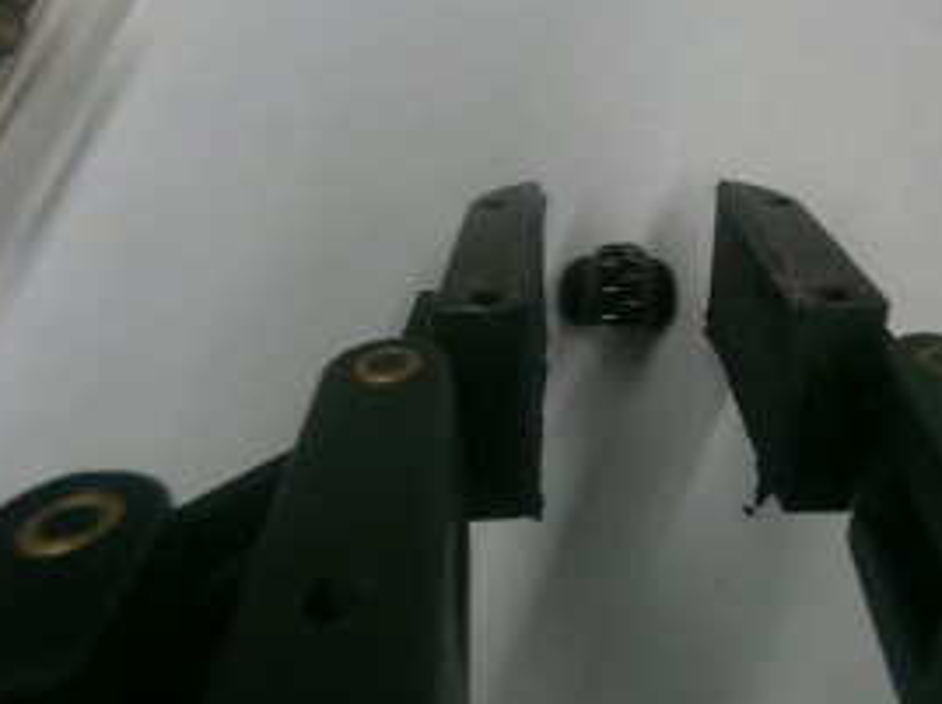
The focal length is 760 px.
Whats the length of the small black knob at [618, 292]
Measure in metres. Just the number.
0.016
In this picture, how far from the camera is the small black knob at [618, 292]? Measure in metres. Just the number.
0.108
Judging by the image, how wide do you think the small black knob at [618, 292] is? Measure in metres. Just the number.
0.011
